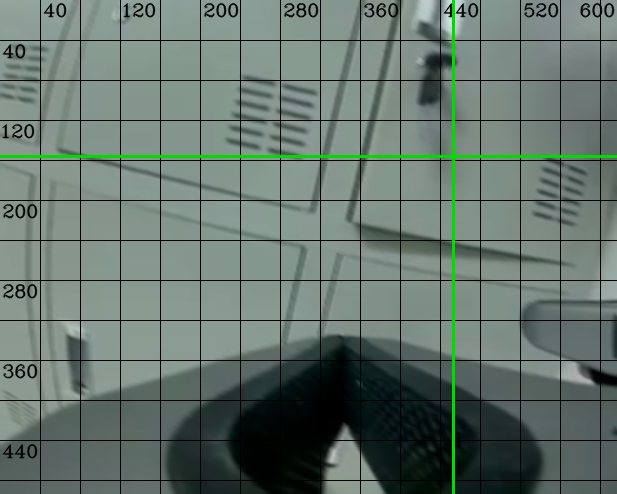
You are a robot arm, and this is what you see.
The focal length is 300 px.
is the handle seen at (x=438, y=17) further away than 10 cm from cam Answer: Yes.
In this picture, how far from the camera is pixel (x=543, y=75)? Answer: Approximately 21.0 cm.
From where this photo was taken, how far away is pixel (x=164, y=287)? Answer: Approximately 27.8 cm.
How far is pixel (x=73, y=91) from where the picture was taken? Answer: Approximately 23.4 cm.
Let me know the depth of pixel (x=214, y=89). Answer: Approximately 23.2 cm.
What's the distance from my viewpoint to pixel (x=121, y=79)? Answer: Approximately 23.1 cm.
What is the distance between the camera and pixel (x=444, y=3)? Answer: Approximately 19.3 cm.
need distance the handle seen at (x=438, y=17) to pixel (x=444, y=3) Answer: Approximately 1.7 cm.
